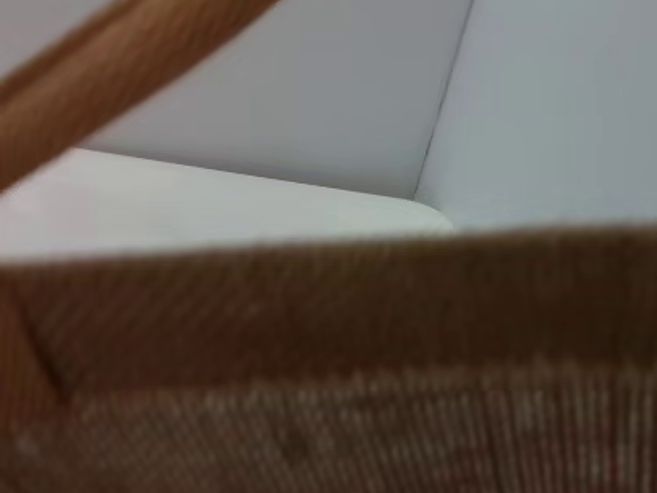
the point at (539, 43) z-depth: 0.720 metres
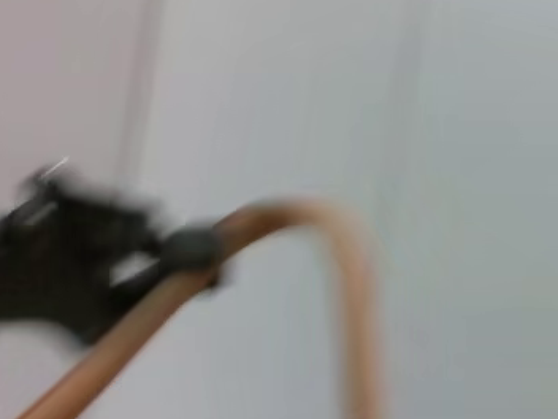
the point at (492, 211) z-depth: 0.568 metres
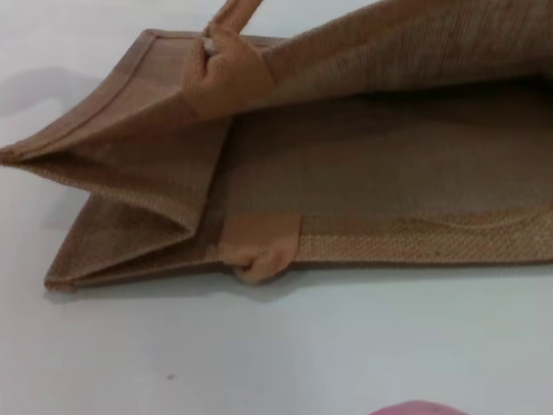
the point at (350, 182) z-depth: 0.315 metres
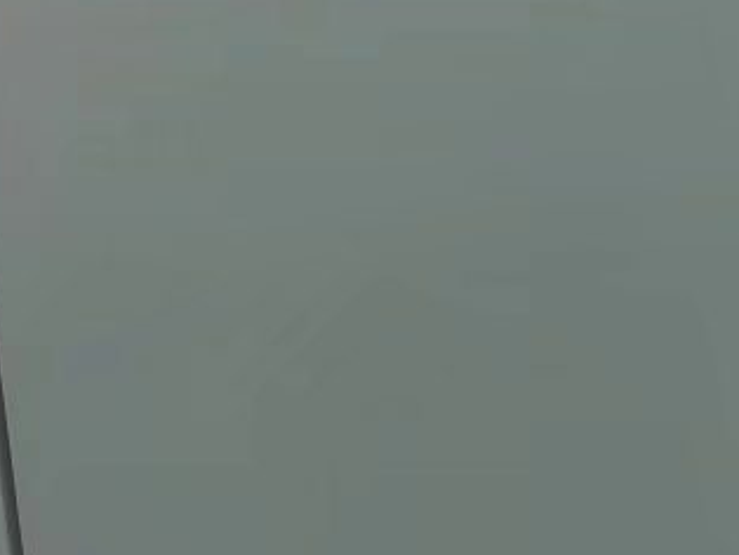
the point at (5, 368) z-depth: 0.429 metres
